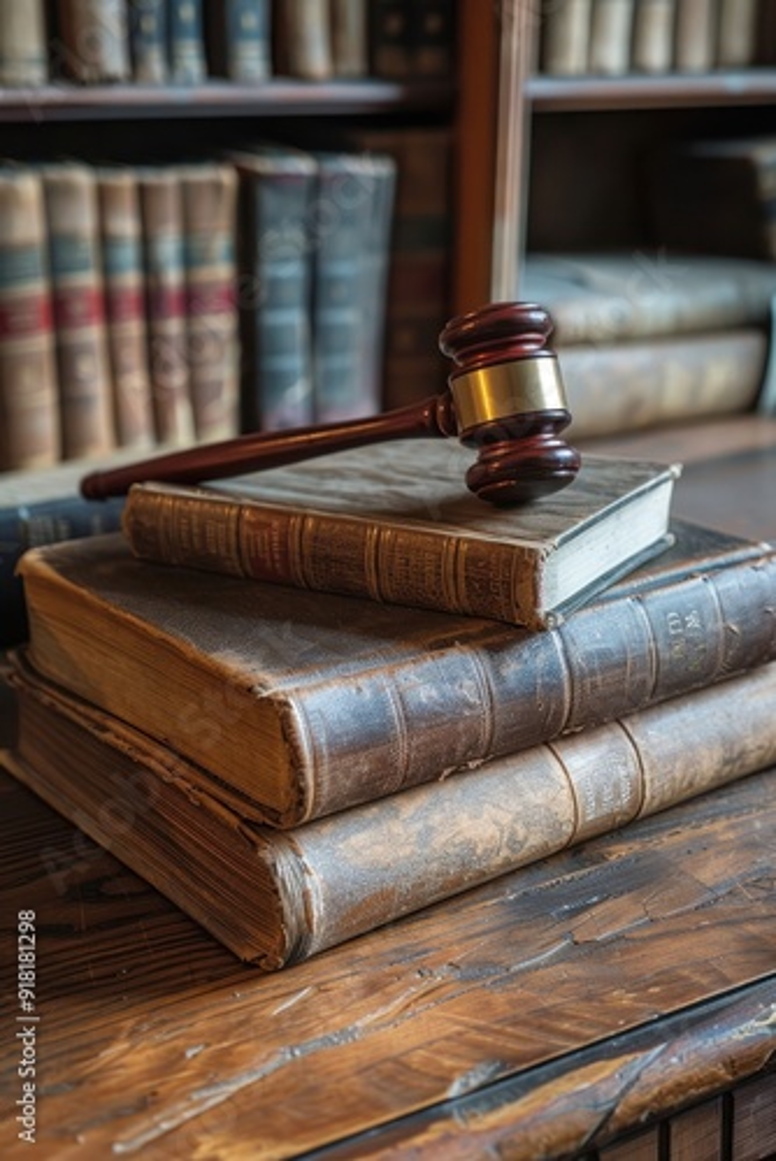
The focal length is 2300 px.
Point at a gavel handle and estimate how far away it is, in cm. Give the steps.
Pixel: (277, 449)
Opposite edges: (82, 486), (454, 416)
Span in pixels = sqrt((454 - 82)^2 + (486 - 416)^2) = 379 px
Physical span: about 18.2 cm
Distance = focal length * physical span / span in pixels = 2300 * 18.2 / 379 = 110.4 cm
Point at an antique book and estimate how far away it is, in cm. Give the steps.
Pixel: (414, 532)
Opposite edges: (126, 523), (660, 537)
Span in pixels = sqrt((660 - 126)^2 + (537 - 523)^2) = 534 px
Physical span: about 24.5 cm
Distance = focal length * physical span / span in pixels = 2300 * 24.5 / 534 = 105.5 cm
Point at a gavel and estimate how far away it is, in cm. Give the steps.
Pixel: (472, 409)
Opposite edges: (82, 488), (561, 391)
Span in pixels = sqrt((561 - 82)^2 + (488 - 391)^2) = 489 px
Physical span: about 22.0 cm
Distance = focal length * physical span / span in pixels = 2300 * 22.0 / 489 = 103.5 cm
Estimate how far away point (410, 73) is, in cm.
159.6
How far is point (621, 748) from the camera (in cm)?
105.6
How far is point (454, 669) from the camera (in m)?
0.987
